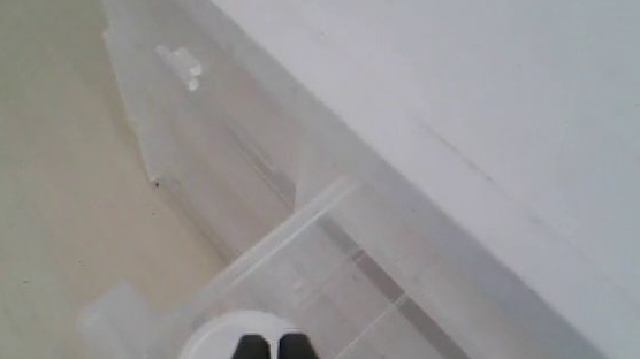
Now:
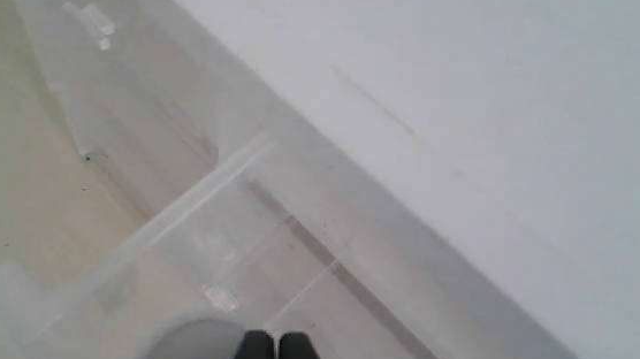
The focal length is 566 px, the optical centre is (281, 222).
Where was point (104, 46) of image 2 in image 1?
[192, 87]
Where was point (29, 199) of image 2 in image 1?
[106, 223]
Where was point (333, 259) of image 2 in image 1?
[401, 294]
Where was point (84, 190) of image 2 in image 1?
[157, 215]
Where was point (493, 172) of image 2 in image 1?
[573, 220]
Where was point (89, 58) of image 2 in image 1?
[173, 96]
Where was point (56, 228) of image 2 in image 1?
[131, 251]
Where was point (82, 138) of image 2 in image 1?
[157, 167]
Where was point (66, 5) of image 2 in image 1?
[158, 49]
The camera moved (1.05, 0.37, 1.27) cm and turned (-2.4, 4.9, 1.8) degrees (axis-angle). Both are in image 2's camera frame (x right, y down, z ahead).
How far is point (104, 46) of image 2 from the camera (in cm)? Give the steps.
Same point in image 1: (192, 87)
Lens distortion: small
Corrected for the turn = (192, 87) rotated by (2.4, -4.9, -1.8) degrees = (136, 63)
Shift in x = 136 - 104 = 32 px
Pixels from centre = 136 - 281 = -145 px
Depth = (focal length · move right - pixels from centre · move ahead) / shift = (566 · 1.05 - (-145) · 1.27) / 32 = (594.3 - (-184.15)) / 32 = 778.45 / 32 = 24.3 cm
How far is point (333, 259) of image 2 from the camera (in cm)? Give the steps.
Same point in image 1: (401, 294)
Lens distortion: small
Corrected for the turn = (401, 294) rotated by (2.4, -4.9, -1.8) degrees = (353, 266)
Shift in x = 353 - 333 = 20 px
Pixels from centre = 353 - 281 = 72 px
Depth = (focal length · move right - pixels from centre · move ahead) / shift = (566 · 1.05 - 72 · 1.27) / 20 = (594.3 - 91.44) / 20 = 502.86 / 20 = 25.1 cm
